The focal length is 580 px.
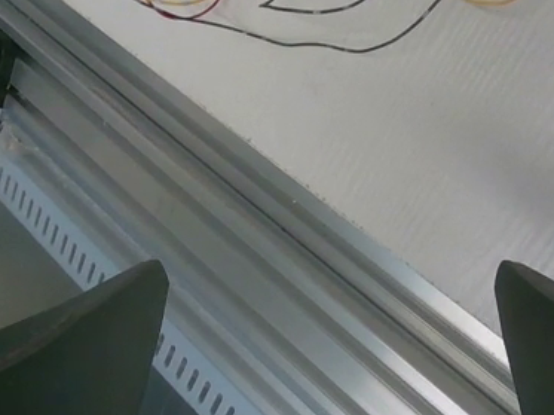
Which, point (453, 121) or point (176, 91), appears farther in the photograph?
point (176, 91)

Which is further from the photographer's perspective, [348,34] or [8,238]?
[8,238]

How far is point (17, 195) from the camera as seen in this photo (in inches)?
18.13

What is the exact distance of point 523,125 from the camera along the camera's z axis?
23.6cm

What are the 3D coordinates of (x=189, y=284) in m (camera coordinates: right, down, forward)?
(-0.052, 0.047, 0.360)

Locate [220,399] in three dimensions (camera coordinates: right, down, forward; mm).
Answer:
(-34, 117, 357)

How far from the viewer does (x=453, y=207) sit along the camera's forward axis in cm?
25.9

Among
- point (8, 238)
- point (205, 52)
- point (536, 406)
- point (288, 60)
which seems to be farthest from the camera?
point (8, 238)

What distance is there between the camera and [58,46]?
1.346 feet

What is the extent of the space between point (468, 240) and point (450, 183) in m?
0.027

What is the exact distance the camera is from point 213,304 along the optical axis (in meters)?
0.350

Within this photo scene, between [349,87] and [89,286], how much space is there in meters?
0.245

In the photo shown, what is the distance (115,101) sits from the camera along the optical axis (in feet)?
1.260

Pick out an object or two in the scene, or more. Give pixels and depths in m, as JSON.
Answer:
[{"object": "aluminium rail", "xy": [300, 277], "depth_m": 0.313}]

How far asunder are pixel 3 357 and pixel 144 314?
50mm

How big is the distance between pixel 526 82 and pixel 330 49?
98 mm

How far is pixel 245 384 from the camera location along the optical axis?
34.2 centimetres

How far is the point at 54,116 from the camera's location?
0.422 meters
